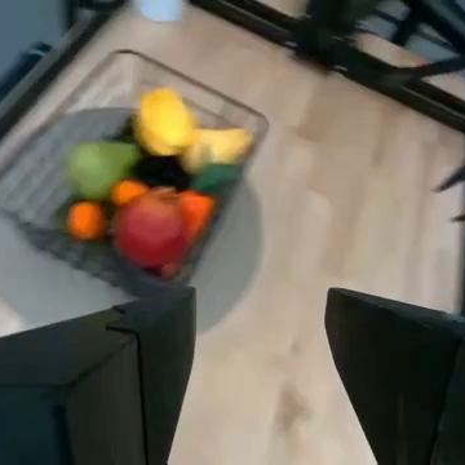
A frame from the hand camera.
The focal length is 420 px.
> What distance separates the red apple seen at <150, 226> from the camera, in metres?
Somewhere near 0.447 metres.
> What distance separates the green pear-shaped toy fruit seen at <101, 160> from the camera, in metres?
Somewhere near 0.505 metres.
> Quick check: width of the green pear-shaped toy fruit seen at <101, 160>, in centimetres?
7.5 centimetres wide.
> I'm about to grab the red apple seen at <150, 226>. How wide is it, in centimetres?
About 7.7 centimetres, judging by the image.
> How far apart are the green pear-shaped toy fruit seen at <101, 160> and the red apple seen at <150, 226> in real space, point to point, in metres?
About 0.122 metres apart.
